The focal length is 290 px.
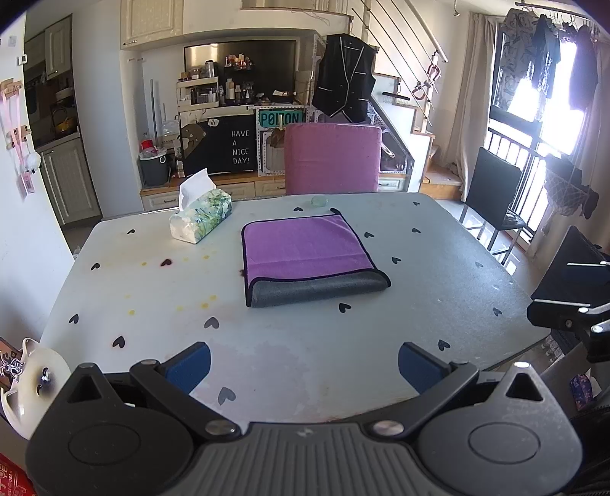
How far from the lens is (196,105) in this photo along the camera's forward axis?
5.850 feet

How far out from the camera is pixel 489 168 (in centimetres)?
152.5

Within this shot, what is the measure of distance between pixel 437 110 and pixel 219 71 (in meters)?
2.252

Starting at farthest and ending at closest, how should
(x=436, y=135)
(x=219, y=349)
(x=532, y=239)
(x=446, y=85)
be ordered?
1. (x=436, y=135)
2. (x=446, y=85)
3. (x=532, y=239)
4. (x=219, y=349)

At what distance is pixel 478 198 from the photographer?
1706mm

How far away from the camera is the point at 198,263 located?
2.086 ft

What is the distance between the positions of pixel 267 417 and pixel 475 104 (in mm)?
3307

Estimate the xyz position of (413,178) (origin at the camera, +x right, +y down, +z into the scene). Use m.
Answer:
(1.071, -0.960, 2.520)

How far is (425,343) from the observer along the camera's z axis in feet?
1.615

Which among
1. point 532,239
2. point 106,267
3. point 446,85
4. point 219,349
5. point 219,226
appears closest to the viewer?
point 219,349

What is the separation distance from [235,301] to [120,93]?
2043 mm

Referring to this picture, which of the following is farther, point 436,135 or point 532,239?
point 436,135

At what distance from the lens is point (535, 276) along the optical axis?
1.879 meters

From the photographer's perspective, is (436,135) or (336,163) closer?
(336,163)

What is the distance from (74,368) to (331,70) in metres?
2.206

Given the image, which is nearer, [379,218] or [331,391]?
[331,391]

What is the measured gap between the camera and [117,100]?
1460 mm

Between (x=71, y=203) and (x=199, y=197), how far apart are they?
2231mm

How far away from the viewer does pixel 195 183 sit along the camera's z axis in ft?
2.262

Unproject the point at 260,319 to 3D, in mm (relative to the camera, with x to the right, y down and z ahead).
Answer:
(-80, 80, 523)

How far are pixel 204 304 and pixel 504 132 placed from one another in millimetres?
3118

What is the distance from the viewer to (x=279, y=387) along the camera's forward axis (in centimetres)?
42.1

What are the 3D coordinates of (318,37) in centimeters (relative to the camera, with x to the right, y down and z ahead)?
(10.9, -171.7, 150.6)
